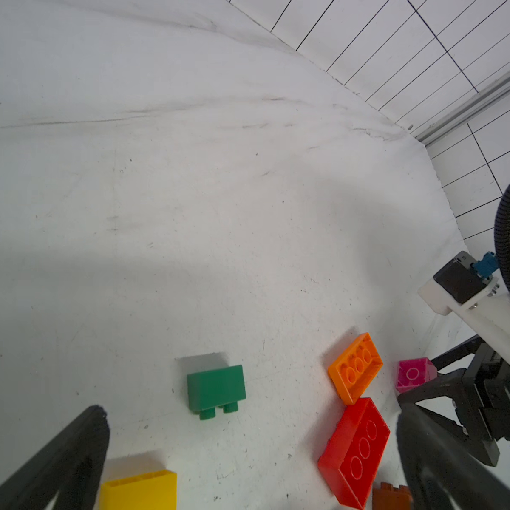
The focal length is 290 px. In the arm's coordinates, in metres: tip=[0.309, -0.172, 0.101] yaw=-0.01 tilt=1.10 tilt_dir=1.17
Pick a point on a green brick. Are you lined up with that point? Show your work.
Green brick: pixel (214, 386)
Spot straight below the gripper: (154, 420)
Offset right in the picture ≈ 0.027 m
Offset up in the picture ≈ 0.016 m
Picture right, in the arm's axes = (cos(yaw), sin(yaw)) = (cos(-0.01), sin(-0.01)) = (1.000, -0.010)
Picture up, in the arm's axes = (-sin(yaw), cos(yaw)) = (0.010, 1.000)
Move = offset right · picture right + offset up · picture up = 0.027 · (1.000, -0.010) + 0.016 · (0.010, 1.000) = (0.027, 0.016) m
Goal = tip + move = (0.309, -0.172) + (0.027, 0.016) = (0.336, -0.156) m
Distance to move = √(0.027² + 0.016²) = 0.031 m
Lined up (within 0.02 m)? 0.031 ≥ 0.02, so no
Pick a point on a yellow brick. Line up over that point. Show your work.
Yellow brick: pixel (146, 491)
Spot straight below the gripper: (154, 420)
Offset right in the picture ≈ -0.005 m
Offset up in the picture ≈ -0.026 m
Picture right, in the arm's axes = (cos(yaw), sin(yaw)) = (cos(-0.01), sin(-0.01)) = (1.000, -0.010)
Picture up, in the arm's axes = (-sin(yaw), cos(yaw)) = (0.010, 1.000)
Move = offset right · picture right + offset up · picture up = -0.005 · (1.000, -0.010) + (-0.026) · (0.010, 1.000) = (-0.005, -0.026) m
Goal = tip + move = (0.309, -0.172) + (-0.005, -0.026) = (0.304, -0.198) m
Distance to move = √((-0.005)² + (-0.026)²) = 0.026 m
Lined up before moving (within 0.02 m)? 0.026 ≥ 0.02, so no
